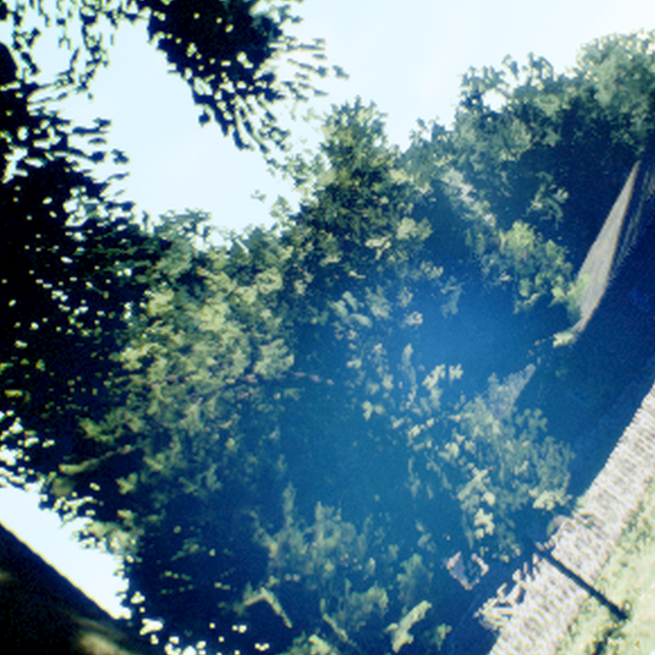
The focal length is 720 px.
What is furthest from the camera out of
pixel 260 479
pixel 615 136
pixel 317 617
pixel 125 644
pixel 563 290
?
pixel 615 136

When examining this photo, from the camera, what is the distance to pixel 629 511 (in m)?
18.7

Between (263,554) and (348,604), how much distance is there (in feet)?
16.1

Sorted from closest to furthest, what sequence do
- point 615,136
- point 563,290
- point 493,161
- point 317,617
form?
point 317,617
point 563,290
point 493,161
point 615,136

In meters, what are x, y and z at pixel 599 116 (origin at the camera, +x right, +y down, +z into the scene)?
(18.41, -14.35, 45.52)

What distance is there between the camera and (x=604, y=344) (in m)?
34.8

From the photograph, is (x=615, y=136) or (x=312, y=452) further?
(x=615, y=136)

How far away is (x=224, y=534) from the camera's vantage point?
32129 millimetres

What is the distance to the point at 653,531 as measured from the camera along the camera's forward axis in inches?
604

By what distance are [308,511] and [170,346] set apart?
9.62 meters

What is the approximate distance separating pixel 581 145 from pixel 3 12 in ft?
118

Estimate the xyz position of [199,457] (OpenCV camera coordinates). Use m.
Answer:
(-4.95, 5.13, 31.72)

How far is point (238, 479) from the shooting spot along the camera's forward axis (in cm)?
3141

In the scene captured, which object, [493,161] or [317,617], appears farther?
[493,161]

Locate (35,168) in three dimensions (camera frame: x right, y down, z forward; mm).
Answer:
(-7967, -4577, 21472)

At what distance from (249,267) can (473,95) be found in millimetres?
19300

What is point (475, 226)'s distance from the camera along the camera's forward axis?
125 feet

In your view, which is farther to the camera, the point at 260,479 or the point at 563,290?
the point at 563,290

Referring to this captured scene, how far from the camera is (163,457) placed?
31232mm

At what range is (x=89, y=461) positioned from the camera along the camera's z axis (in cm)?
3229

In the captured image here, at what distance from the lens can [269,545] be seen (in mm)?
31376

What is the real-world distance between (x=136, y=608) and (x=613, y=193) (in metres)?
49.1

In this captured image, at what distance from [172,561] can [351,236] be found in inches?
672
